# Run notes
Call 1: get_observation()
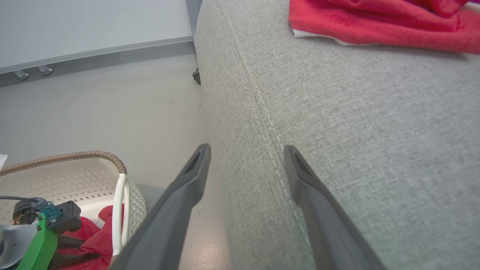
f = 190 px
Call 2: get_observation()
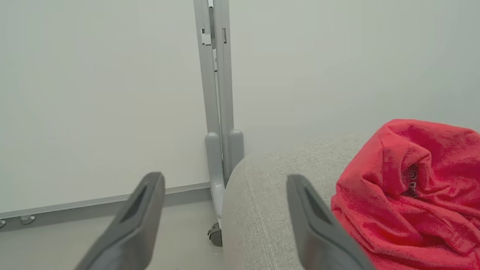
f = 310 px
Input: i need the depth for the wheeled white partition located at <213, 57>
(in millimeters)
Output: about 767 millimetres
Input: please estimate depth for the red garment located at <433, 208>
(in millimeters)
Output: about 262 millimetres
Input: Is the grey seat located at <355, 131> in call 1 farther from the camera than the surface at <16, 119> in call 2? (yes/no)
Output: no
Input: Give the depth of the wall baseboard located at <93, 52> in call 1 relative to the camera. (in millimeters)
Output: about 623 millimetres
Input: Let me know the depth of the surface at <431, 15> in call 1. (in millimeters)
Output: about 115 millimetres
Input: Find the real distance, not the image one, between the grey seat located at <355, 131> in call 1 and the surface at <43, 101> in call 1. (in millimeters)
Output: about 884 millimetres
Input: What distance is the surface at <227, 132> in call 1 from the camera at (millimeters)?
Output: about 162 millimetres
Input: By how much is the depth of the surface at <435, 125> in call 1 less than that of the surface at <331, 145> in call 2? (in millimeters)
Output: 373 millimetres
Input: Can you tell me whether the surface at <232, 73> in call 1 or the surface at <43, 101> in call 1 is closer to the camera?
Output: the surface at <232, 73> in call 1
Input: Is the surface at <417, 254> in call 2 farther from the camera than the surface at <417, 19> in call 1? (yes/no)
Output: yes
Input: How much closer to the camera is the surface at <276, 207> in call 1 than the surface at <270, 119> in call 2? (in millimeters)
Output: 745 millimetres
